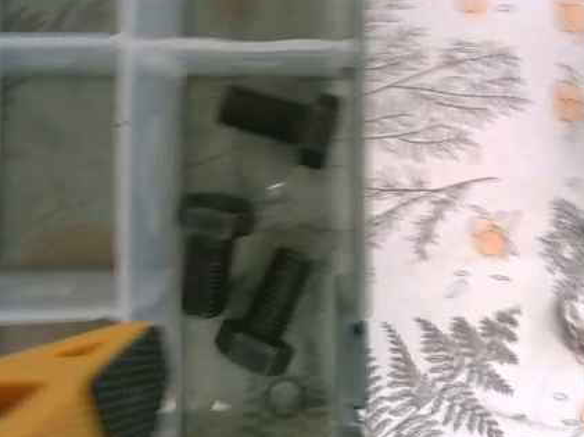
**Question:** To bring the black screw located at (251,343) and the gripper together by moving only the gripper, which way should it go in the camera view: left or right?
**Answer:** left

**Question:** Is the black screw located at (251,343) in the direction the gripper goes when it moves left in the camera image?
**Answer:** yes

